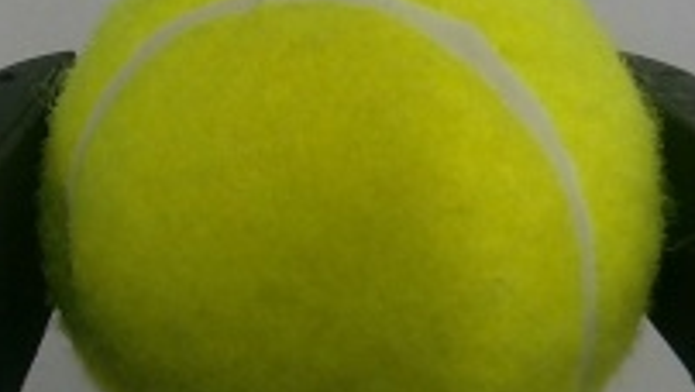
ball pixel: (349, 204)
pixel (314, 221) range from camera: 7 centimeters
